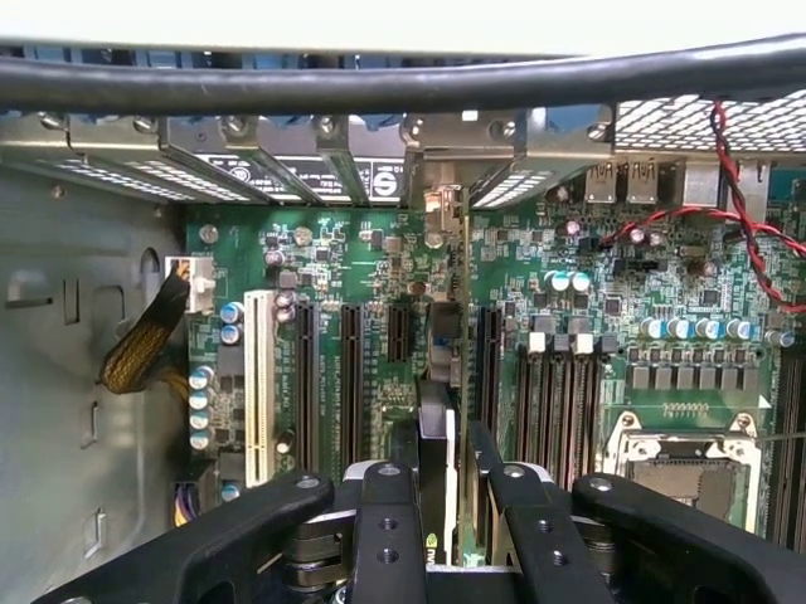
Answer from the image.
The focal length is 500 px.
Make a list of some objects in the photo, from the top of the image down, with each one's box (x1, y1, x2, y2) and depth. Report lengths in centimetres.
1. green motherboard: [188, 199, 800, 534]; 22.8 cm
2. white PCI slot: [243, 291, 275, 488]; 21.4 cm
3. black memory slot: [296, 302, 321, 472]; 22.2 cm
4. black memory slot: [340, 305, 364, 471]; 22.4 cm
5. black memory slot: [387, 305, 411, 362]; 22.3 cm
6. black memory slot: [476, 308, 502, 442]; 22.0 cm
7. black memory slot: [516, 346, 544, 463]; 22.5 cm
8. black memory slot: [767, 349, 806, 552]; 23.6 cm

